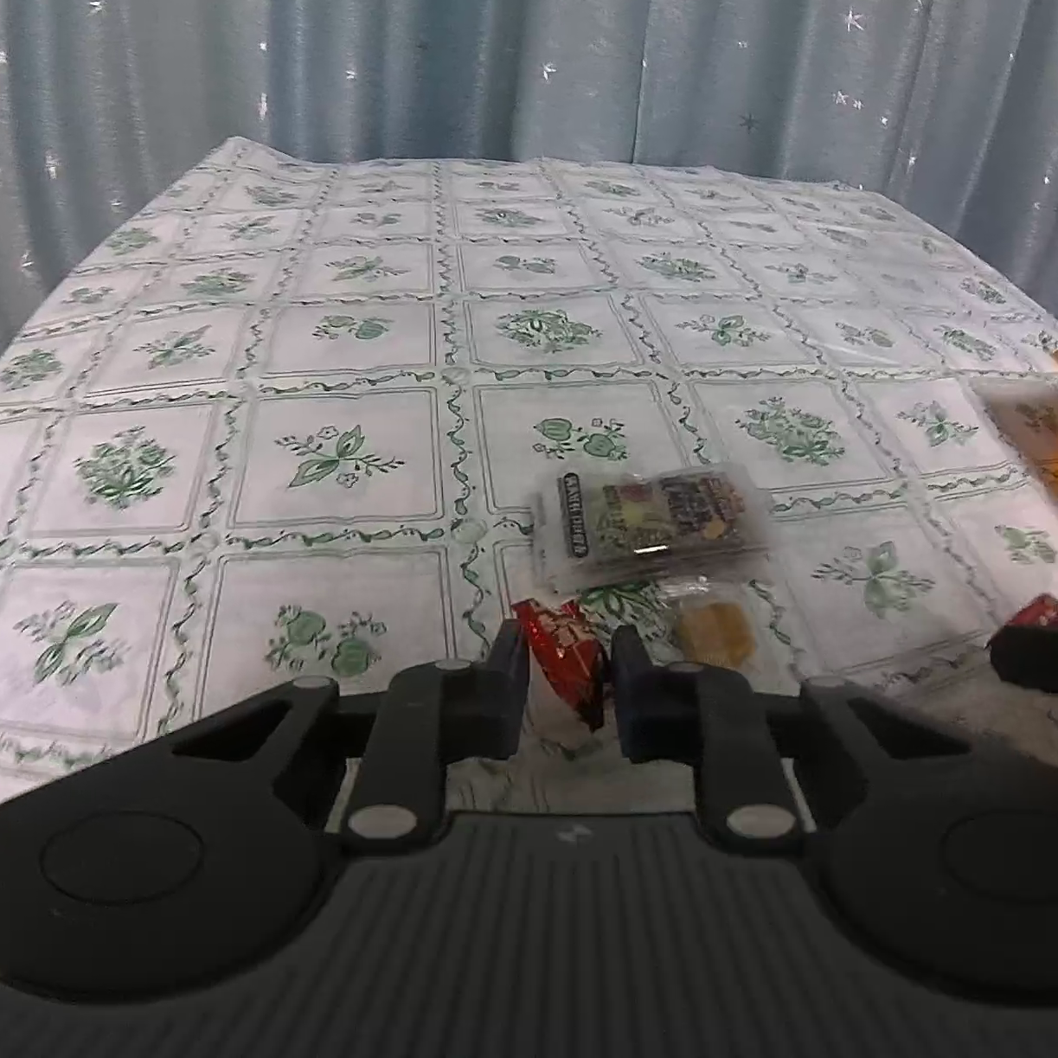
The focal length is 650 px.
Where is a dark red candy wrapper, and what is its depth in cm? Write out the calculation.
Pixel: (562, 642)
Edge pixels: (543, 672), (599, 644)
Apparent size = √((599 - 543)² + (672 - 644)²) = 63 px
Actual size ≈ 1.4 cm
Distance = focal length × actual size / apparent size = 650 × 1.4 / 63 = 14.4 cm
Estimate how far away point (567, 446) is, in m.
0.269
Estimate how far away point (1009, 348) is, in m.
0.401
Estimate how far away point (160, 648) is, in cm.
17.7
